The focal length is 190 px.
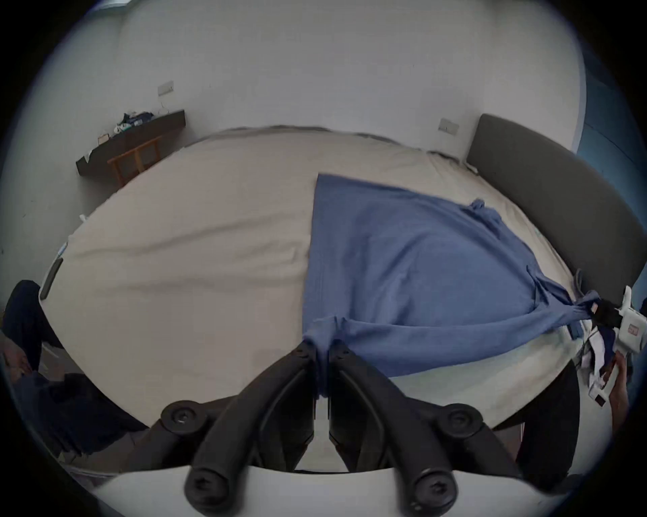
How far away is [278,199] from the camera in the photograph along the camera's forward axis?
15.42 inches

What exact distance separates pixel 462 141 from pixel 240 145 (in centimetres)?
157.3

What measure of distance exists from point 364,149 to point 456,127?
0.960 metres

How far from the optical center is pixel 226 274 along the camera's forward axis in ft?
0.794

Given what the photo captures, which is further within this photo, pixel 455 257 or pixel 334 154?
pixel 334 154

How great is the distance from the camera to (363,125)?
1.109 m

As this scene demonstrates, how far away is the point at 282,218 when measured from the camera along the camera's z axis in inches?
13.52

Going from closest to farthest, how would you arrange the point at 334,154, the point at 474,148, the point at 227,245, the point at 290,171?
the point at 227,245 → the point at 290,171 → the point at 334,154 → the point at 474,148

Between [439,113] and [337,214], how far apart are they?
1394mm

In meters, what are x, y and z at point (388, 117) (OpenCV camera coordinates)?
(0.448, -0.987, 1.044)

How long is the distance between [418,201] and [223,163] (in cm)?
63.4

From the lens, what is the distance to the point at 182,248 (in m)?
0.266

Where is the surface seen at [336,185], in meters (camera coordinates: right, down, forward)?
(0.032, -0.181, 0.450)

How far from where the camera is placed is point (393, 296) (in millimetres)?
242

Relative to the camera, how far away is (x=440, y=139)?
1097 mm

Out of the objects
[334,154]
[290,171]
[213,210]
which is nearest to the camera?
[213,210]

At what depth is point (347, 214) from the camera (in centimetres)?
36.3

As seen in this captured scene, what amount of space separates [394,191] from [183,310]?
51.8 centimetres

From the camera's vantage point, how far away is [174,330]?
17.4 centimetres

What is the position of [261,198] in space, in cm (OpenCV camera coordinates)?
(-13.6, -13.3, 39.1)

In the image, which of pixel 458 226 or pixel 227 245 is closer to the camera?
pixel 227 245

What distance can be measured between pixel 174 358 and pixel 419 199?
577 millimetres

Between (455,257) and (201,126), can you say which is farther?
(201,126)
